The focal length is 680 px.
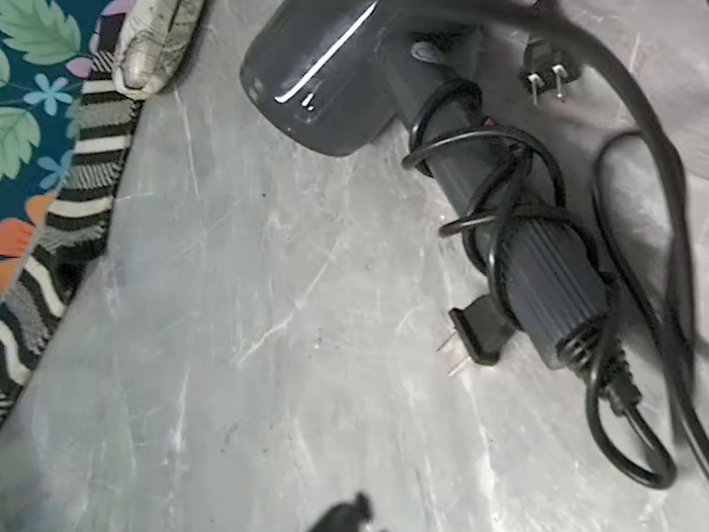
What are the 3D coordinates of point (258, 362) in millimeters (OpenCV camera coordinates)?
(-45, 47, 429)

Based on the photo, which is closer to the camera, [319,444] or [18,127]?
[319,444]

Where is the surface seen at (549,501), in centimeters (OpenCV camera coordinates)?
(7.7, 8.6, 27.2)

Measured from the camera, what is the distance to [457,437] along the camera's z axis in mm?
313

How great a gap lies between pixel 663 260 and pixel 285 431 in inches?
8.81

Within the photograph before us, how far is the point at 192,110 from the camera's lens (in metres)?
0.556

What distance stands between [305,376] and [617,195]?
0.641 ft

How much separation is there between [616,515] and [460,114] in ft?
0.530

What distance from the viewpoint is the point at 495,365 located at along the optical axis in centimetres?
30.5

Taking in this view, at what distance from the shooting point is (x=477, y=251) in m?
0.275

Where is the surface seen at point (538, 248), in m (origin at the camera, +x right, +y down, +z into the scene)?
(0.068, -0.005, 0.251)

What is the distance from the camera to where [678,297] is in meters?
0.242

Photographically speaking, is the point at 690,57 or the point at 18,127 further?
the point at 18,127

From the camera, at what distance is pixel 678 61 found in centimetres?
25.9

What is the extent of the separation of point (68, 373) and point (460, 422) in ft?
1.162

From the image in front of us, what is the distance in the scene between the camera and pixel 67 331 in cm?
60.4

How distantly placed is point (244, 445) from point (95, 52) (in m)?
0.427

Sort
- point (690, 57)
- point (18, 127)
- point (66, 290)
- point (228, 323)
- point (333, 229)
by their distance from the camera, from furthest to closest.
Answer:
point (18, 127) > point (66, 290) > point (228, 323) > point (333, 229) > point (690, 57)

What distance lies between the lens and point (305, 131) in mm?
354

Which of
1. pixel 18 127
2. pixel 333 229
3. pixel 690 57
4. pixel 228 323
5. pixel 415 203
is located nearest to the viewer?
pixel 690 57

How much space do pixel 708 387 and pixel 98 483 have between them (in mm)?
401

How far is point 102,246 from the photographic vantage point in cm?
59.6

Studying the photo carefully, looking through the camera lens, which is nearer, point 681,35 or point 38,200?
point 681,35
